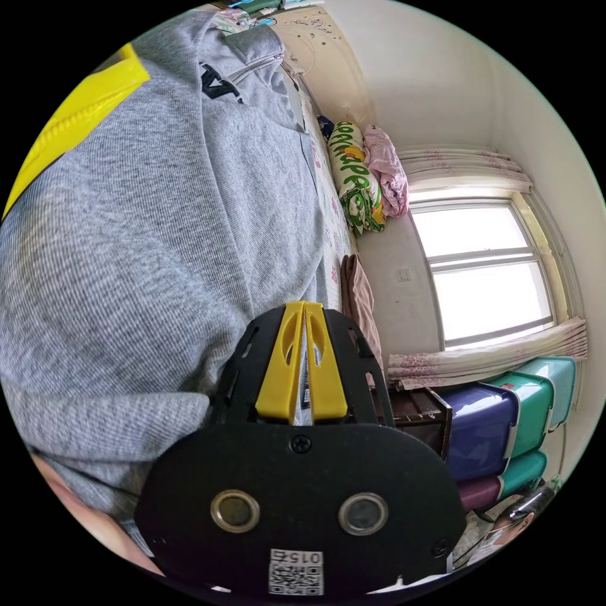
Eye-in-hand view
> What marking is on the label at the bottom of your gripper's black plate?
The white label has a black QR code with a short printed code beside it.
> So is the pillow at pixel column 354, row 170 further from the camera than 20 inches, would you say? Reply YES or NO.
YES.
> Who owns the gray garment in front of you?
I can't tell from the photo.
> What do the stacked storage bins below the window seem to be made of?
Plastic
